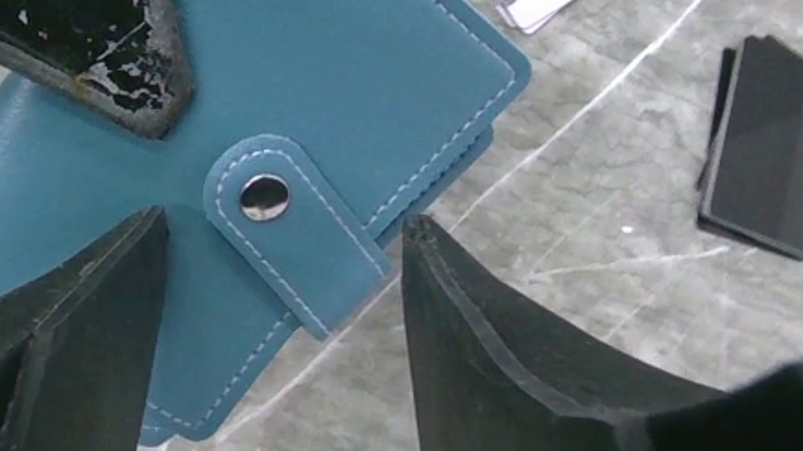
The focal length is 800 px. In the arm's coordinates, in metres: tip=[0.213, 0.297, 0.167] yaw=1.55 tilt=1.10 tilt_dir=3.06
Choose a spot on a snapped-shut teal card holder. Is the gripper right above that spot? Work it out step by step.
Snapped-shut teal card holder: at (307, 39)
Spot straight below the gripper: (279, 229)
Gap right in the picture ≈ 0.004 m
Gap up in the picture ≈ 0.032 m
Picture right, in the arm's axes = (cos(yaw), sin(yaw)) = (cos(1.55), sin(1.55)) = (0.021, 1.000)
Picture up, in the arm's axes = (-sin(yaw), cos(yaw)) = (-1.000, 0.021)
Move = gap right × picture right + gap up × picture up = 0.004 × (0.021, 1.000) + 0.032 × (-1.000, 0.021) = (-0.032, 0.005) m
Goal = tip + move = (0.213, 0.297) + (-0.032, 0.005) = (0.181, 0.302) m
Length of the move = √((-0.032)² + 0.005²) = 0.032 m
Lined up (within 0.02 m)? 0.032 ≥ 0.02, so no
